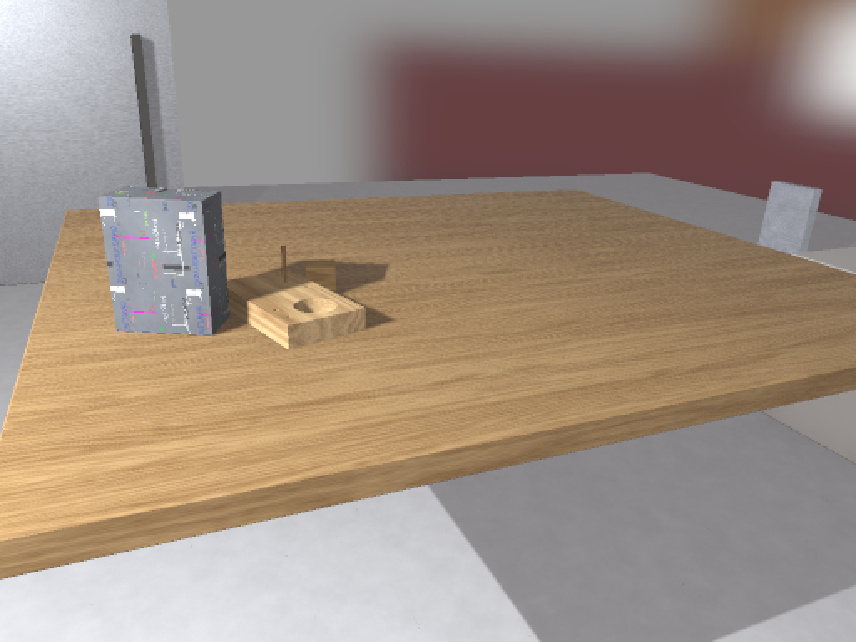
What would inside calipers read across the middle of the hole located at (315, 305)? 4.5 cm
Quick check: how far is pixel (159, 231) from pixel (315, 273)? 19.9 cm
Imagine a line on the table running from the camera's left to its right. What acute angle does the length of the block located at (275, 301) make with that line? 50°
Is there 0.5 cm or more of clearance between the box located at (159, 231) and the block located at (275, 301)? yep
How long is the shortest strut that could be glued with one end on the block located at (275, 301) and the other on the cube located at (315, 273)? 0.7 cm
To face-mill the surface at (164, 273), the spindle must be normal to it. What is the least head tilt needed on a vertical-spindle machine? 90°
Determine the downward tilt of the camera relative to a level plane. 21°
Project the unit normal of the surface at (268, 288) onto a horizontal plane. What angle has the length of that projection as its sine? 0°
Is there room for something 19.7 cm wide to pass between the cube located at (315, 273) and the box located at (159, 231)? nope
